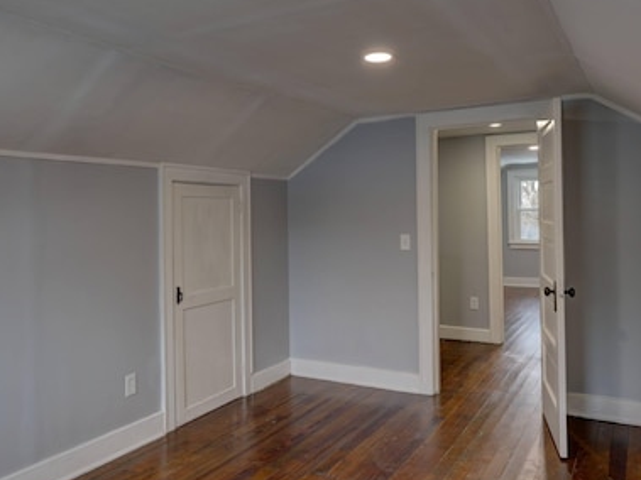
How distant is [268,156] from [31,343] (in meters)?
2.12

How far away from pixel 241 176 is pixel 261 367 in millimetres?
1529

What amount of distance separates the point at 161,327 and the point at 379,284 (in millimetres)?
1726

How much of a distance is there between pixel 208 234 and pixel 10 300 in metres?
1.53

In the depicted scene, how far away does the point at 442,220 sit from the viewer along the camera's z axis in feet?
20.9

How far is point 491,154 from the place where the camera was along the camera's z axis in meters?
6.12

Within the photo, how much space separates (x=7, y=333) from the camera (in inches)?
111

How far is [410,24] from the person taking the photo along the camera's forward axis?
2.28 meters

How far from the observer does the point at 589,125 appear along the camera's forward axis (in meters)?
3.84

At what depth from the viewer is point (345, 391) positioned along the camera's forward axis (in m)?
4.60

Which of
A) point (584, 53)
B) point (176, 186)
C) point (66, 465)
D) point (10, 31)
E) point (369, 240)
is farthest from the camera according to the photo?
point (369, 240)

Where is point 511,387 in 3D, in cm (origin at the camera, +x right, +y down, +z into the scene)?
(146, 113, 463)

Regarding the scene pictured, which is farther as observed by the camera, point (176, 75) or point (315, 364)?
point (315, 364)

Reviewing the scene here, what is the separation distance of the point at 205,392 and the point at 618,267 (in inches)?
112

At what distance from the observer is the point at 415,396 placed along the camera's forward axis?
4.46m

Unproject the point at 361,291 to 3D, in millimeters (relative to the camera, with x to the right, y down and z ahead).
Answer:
(315, 403, 4713)

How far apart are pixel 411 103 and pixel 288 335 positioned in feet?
7.23

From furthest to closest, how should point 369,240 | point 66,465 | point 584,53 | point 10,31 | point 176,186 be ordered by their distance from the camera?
point 369,240
point 176,186
point 66,465
point 584,53
point 10,31

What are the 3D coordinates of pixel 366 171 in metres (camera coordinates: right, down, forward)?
(0.35, -0.54, 4.62)

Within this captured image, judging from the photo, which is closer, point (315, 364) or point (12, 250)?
point (12, 250)

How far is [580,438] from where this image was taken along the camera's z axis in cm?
365

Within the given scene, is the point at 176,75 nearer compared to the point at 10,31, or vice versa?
the point at 10,31

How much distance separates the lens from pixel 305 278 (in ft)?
16.2
